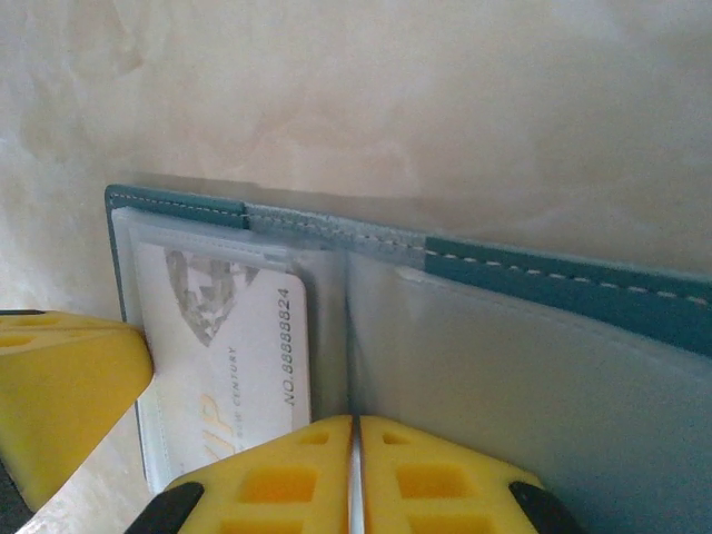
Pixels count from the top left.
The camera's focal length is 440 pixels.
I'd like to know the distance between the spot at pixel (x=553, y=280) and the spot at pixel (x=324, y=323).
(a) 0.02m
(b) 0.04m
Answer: (b)
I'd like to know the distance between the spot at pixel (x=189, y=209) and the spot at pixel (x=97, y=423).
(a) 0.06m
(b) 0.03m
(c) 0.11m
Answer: (a)
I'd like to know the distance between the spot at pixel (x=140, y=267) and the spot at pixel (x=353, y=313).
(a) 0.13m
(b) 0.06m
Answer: (b)
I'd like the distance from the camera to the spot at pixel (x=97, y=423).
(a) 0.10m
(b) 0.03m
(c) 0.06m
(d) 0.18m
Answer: (a)
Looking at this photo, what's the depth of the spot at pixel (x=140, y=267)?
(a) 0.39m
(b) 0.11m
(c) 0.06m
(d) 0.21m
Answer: (b)
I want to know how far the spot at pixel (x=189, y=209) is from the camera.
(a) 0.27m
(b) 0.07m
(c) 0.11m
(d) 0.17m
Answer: (c)
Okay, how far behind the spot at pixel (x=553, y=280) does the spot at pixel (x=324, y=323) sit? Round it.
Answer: 0.02m
